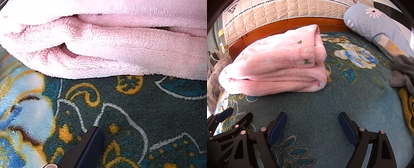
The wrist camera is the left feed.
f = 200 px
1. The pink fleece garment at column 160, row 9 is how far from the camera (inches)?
About 4.2 in.
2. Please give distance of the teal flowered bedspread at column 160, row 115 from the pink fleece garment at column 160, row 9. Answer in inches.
About 2.6 in.
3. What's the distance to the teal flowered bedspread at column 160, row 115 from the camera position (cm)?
About 11.8 cm.
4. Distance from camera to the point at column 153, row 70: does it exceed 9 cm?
Yep.
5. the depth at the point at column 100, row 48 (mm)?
About 125 mm.
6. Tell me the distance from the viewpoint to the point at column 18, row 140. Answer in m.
About 0.125 m.
